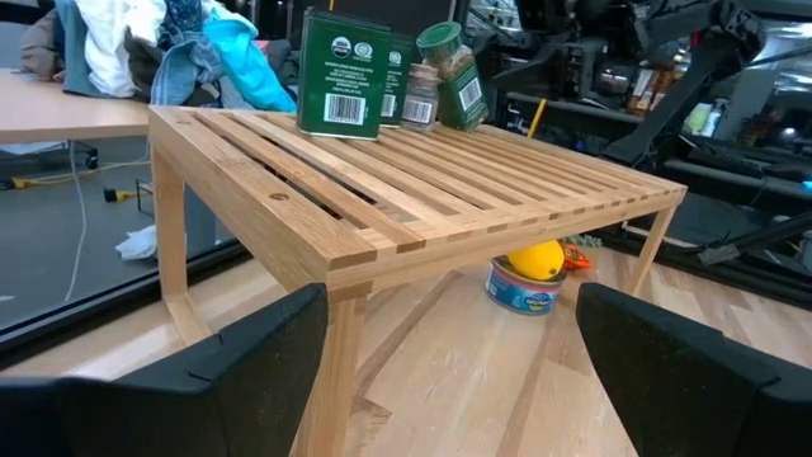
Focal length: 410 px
Q1. how far left or right do the fingers have to go to be in line with the dark green squarish tin at (345, 42)
A1. 5.5 centimetres left

Q2. Would you say the end effector should go up or down, in its camera view, to point directly at the dark green squarish tin at (345, 42)?
A2. up

Q3. What's the depth to the dark green squarish tin at (345, 42)?
A3. 28.1 centimetres

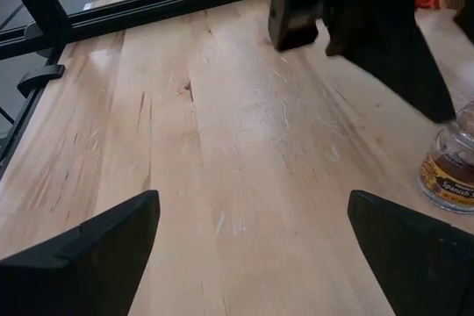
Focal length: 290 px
Q4. how far left or right do the fingers have to go to be in line with the round jar
A4. 11.3 centimetres right

Q5. What's the depth to the round jar?
A5. 14.7 centimetres

